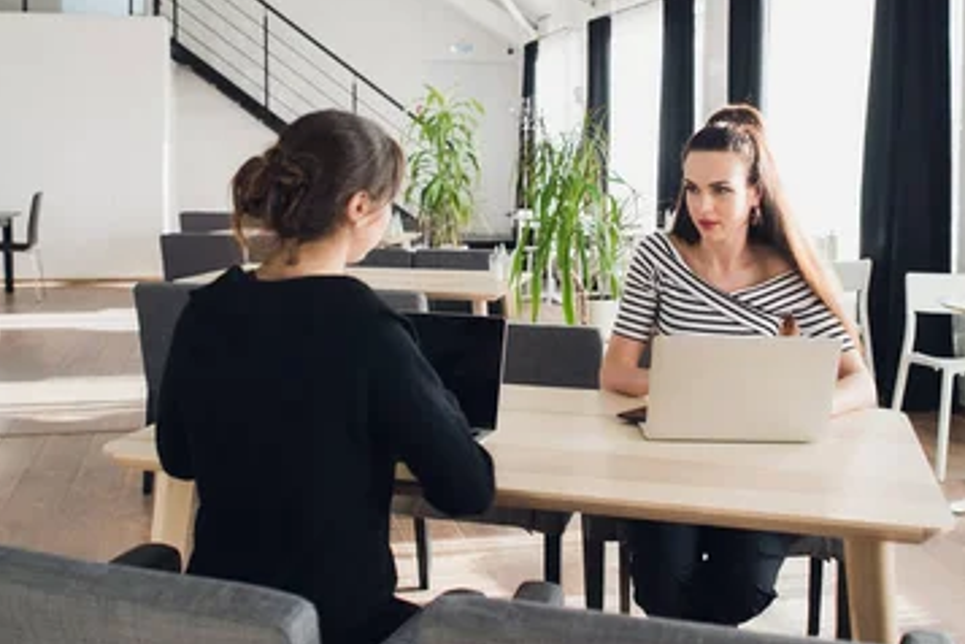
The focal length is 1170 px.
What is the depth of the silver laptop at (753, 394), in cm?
183.3
